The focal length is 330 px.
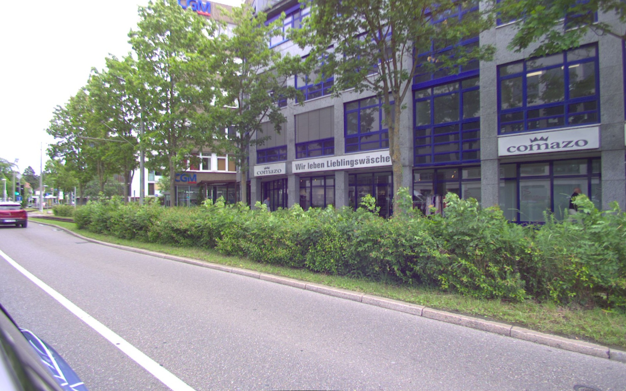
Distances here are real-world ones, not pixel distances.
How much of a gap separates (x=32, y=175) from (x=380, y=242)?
204 ft

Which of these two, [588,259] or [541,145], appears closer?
[588,259]

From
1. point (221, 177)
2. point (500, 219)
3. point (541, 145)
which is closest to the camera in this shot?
point (500, 219)

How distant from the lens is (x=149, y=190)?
61749mm

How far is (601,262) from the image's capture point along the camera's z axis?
386 centimetres

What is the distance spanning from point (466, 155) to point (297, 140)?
9.77 m

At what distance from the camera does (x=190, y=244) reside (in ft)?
32.0

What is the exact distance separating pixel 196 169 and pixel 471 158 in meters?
20.5

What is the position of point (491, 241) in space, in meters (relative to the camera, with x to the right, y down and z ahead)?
(2.63, 0.66, 4.66)

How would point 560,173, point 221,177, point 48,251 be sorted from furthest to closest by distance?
point 221,177, point 560,173, point 48,251

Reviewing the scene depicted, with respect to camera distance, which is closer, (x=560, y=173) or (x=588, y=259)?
(x=588, y=259)

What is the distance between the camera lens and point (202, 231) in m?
9.47

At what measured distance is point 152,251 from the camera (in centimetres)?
1005

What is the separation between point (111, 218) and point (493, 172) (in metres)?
16.2

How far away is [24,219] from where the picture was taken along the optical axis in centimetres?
1994

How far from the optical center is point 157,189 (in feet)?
204

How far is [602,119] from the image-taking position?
1110 cm

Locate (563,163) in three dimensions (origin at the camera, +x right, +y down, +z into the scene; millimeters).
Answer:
(11004, -1311, 13989)

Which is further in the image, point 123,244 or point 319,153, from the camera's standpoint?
point 319,153

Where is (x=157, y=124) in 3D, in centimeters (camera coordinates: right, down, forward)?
(-1181, -529, 2551)

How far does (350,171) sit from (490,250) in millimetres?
13709

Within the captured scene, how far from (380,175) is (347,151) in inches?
124

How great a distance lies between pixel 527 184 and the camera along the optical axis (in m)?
14.9
